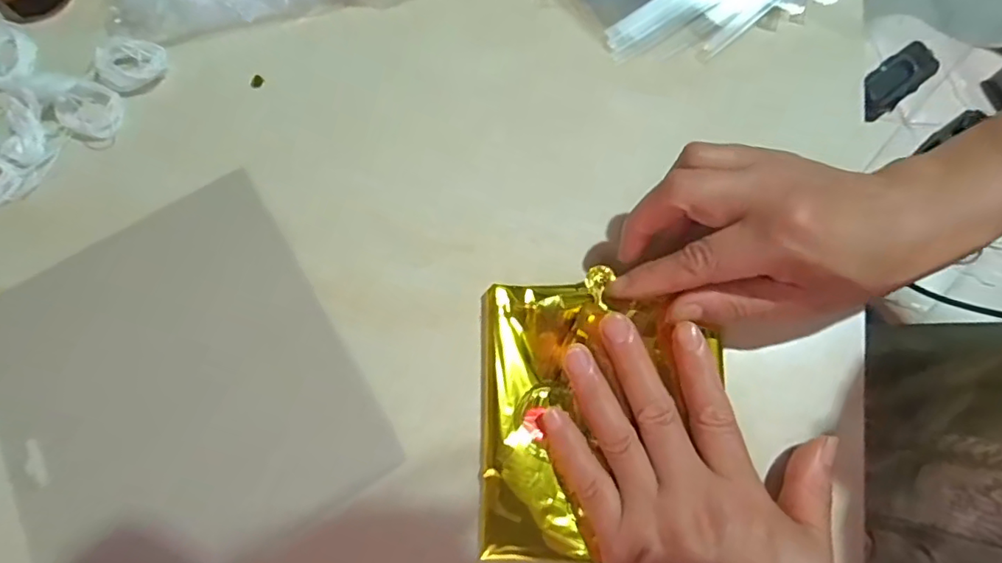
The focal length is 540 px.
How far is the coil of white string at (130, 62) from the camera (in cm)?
32.9
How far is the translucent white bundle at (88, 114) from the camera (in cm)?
31.9
